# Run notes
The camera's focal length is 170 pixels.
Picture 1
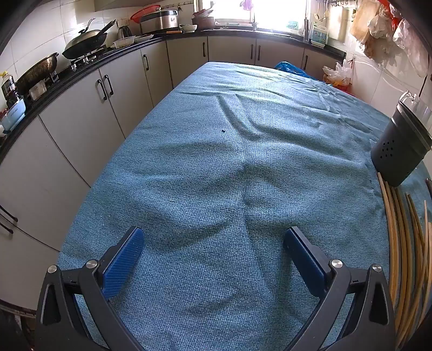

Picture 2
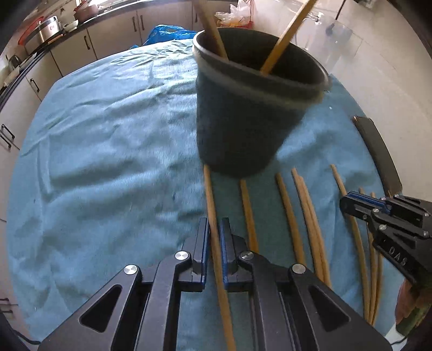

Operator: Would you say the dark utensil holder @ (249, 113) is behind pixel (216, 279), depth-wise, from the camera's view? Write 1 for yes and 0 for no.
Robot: 0
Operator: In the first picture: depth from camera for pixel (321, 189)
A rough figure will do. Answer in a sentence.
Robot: I'd say 133 mm.
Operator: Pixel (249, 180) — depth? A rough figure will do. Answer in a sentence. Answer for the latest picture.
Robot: That's 137 mm.
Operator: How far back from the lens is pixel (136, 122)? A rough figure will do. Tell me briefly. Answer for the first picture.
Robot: About 1003 mm from the camera.
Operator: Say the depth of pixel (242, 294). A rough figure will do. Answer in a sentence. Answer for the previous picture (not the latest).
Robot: The depth is 87 mm.
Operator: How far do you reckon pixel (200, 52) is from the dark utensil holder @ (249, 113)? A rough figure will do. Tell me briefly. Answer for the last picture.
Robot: Around 38 mm, point to point.
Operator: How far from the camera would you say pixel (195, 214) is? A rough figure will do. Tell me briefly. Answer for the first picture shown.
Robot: Close to 121 mm.
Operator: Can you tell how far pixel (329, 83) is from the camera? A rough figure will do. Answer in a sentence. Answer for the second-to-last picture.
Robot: I'd say 762 mm.
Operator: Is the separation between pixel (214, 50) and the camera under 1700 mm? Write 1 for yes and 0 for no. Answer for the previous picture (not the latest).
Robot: 1
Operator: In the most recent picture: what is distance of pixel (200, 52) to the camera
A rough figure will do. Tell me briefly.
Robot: About 59 mm.
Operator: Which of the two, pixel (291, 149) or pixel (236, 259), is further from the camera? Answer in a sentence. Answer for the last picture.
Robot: That's pixel (291, 149).
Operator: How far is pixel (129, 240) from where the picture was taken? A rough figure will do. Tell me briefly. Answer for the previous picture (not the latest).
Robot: About 88 mm.
